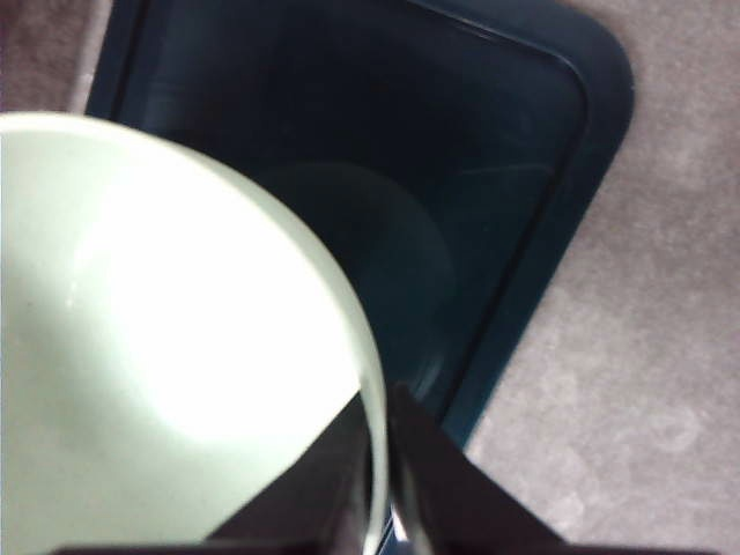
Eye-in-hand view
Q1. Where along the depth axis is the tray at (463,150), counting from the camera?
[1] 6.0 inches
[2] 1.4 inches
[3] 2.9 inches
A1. [1]

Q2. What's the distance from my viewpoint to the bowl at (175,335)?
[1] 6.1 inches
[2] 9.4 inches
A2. [1]

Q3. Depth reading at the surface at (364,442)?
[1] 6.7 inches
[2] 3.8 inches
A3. [2]

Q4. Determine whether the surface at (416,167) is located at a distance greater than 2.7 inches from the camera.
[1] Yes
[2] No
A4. [1]

